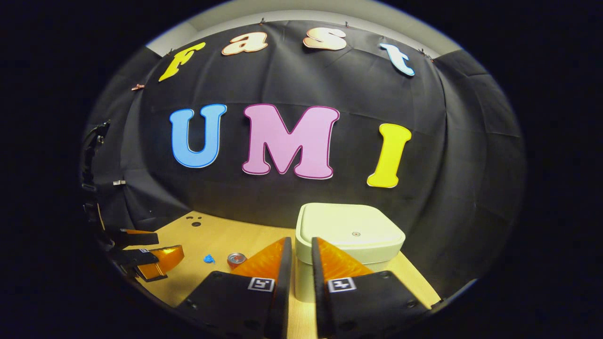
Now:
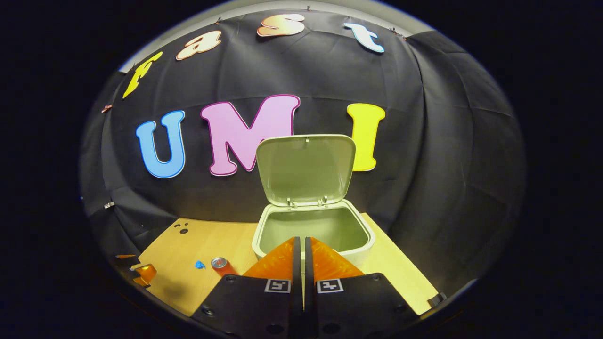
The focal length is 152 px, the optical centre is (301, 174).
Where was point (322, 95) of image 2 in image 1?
[359, 112]
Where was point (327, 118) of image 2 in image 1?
[360, 134]
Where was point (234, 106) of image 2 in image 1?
[278, 110]
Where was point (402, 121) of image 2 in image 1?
[425, 144]
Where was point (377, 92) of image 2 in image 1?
[406, 115]
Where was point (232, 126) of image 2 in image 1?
[273, 128]
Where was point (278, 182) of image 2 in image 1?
moved
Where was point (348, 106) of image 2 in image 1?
[380, 125]
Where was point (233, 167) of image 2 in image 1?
[266, 168]
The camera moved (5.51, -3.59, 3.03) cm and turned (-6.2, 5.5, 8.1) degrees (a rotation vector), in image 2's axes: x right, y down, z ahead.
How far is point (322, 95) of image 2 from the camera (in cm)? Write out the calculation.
Same point in image 1: (359, 112)
Lens distortion: too large to triangulate
Depth by eye: about 44.2 cm
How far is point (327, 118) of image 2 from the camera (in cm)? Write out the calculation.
Same point in image 1: (360, 134)
Lens distortion: too large to triangulate
Depth by eye: about 47.7 cm
